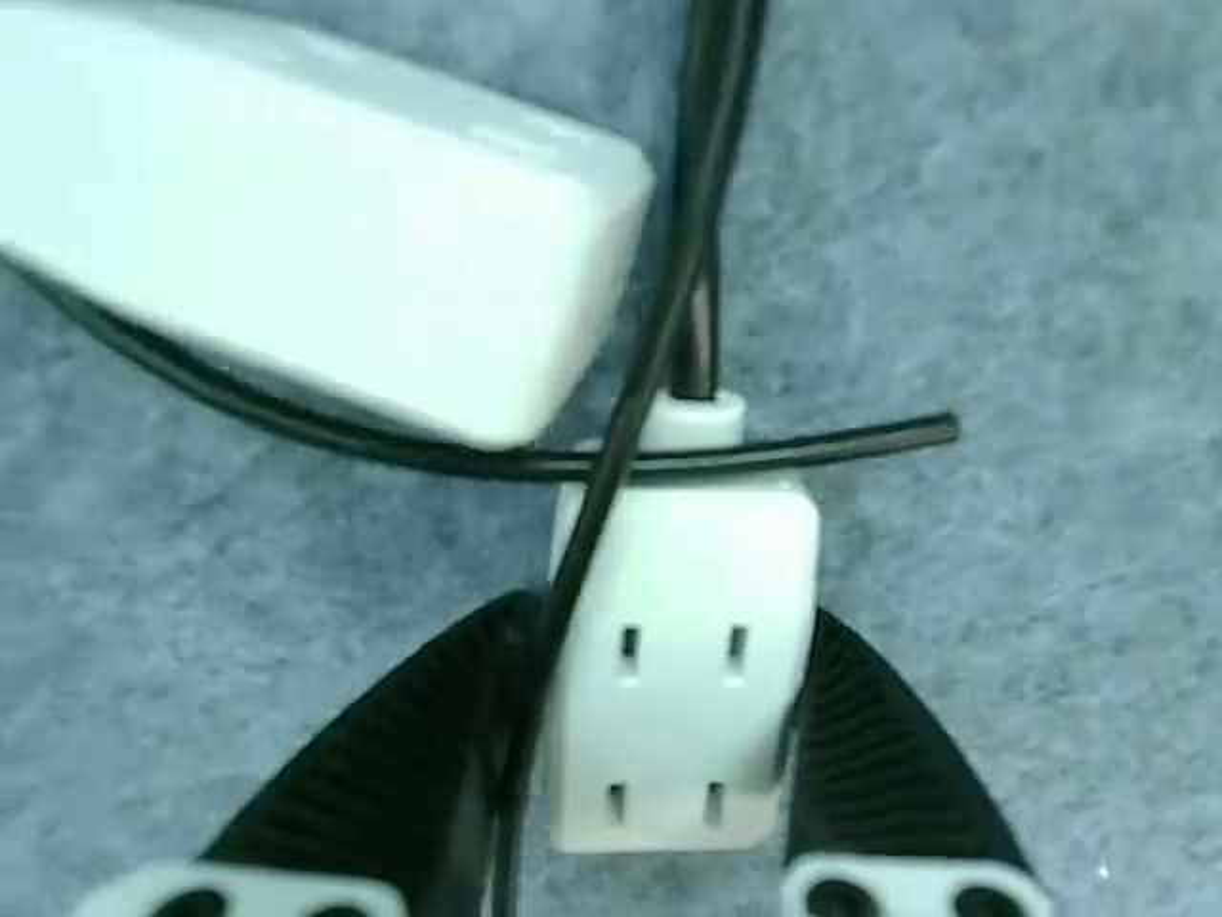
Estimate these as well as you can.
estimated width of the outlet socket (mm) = 29
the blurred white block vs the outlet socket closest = blurred white block
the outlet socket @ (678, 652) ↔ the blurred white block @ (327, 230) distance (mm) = 60
